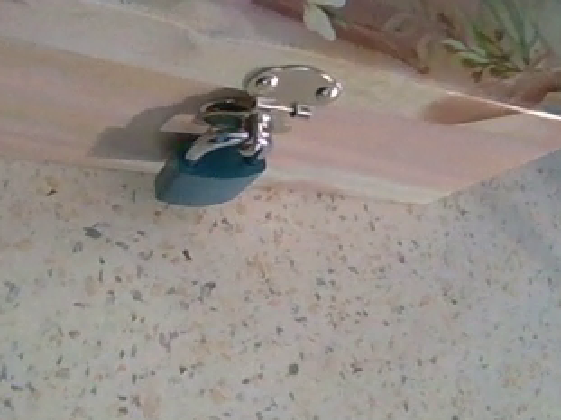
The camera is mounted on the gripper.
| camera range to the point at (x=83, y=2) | 4.7 in |
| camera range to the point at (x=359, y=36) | 6.1 in |
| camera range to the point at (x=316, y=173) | 8.9 in |
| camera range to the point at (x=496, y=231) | 11.5 in |
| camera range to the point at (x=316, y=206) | 9.6 in |
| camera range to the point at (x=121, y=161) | 7.9 in |
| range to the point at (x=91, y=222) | 7.8 in |
